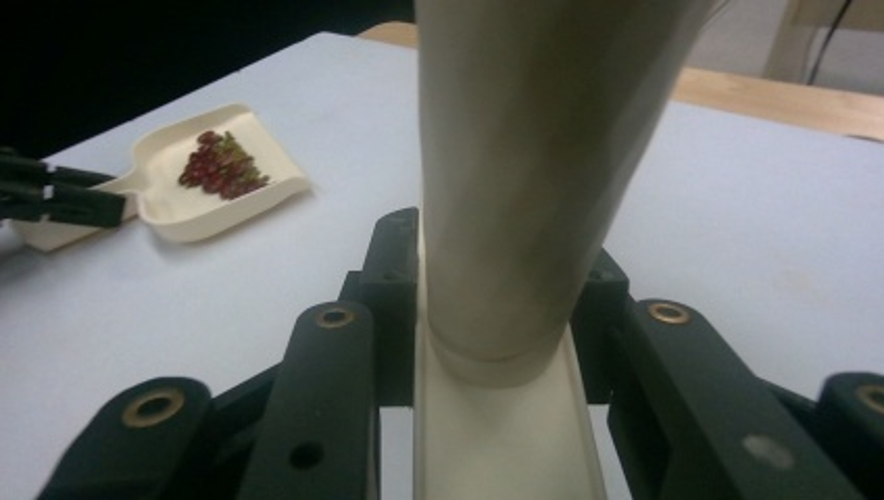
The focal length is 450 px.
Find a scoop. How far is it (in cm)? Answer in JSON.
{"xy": [169, 142], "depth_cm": 39.4}
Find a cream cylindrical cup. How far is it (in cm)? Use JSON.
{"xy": [507, 217], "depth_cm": 5.4}
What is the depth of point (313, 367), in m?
0.063
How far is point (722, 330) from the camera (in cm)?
19.2
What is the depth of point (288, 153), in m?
0.356
